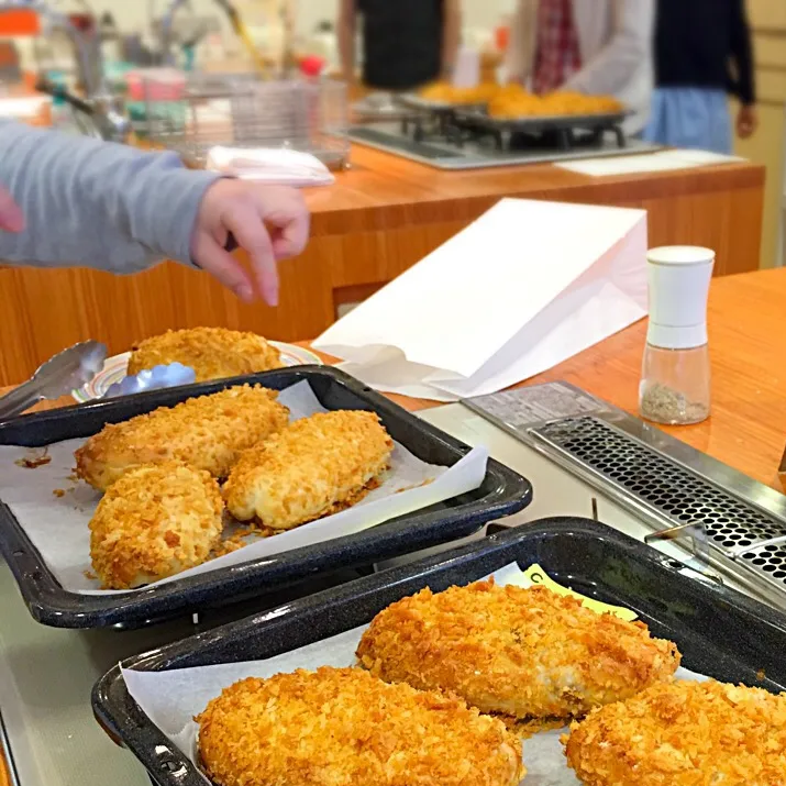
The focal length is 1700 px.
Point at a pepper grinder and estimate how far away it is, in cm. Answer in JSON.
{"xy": [677, 335], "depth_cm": 118.5}
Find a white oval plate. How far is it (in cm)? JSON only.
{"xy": [121, 369], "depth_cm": 127.6}
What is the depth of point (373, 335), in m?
1.327
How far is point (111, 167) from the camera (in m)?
1.233
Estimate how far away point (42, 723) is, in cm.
94.1
